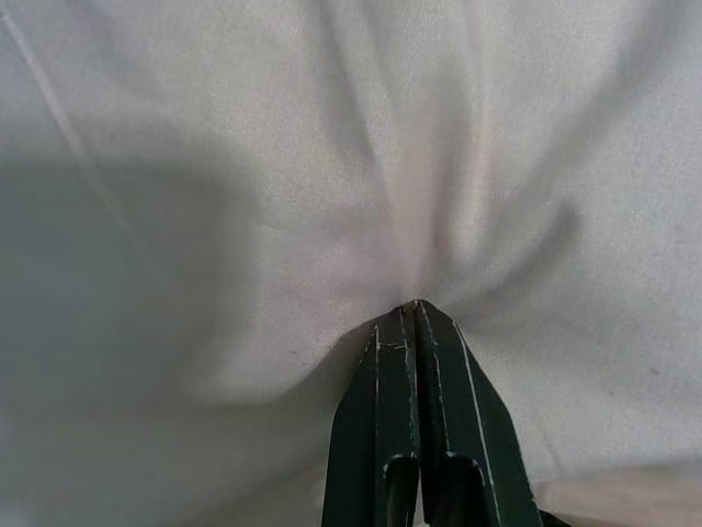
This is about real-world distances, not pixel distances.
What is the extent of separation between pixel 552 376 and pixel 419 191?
0.184ft

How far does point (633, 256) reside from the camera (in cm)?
9.0

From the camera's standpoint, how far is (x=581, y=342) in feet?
0.327

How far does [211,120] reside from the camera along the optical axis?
0.230ft

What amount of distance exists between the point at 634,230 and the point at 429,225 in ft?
0.135

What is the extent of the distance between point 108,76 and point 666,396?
0.433 feet

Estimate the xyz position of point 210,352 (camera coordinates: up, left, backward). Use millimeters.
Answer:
(-18, 29, -89)

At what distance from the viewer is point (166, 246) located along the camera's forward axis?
7.8cm

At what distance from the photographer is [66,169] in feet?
0.245

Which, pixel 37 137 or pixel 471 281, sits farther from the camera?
pixel 471 281

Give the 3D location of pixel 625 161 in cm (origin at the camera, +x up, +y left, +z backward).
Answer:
(1.9, -5.2, -8.6)

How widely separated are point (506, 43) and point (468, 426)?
65mm

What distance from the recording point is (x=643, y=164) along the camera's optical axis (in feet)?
0.281

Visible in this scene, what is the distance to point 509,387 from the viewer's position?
0.352 feet

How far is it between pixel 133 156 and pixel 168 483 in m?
0.077

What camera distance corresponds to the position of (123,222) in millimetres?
76

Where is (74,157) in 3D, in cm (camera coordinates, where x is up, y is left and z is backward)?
(1.8, 4.8, -7.4)

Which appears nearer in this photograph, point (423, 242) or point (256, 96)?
point (256, 96)

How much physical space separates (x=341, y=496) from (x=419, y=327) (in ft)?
0.106

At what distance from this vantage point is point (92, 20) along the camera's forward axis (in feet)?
0.231
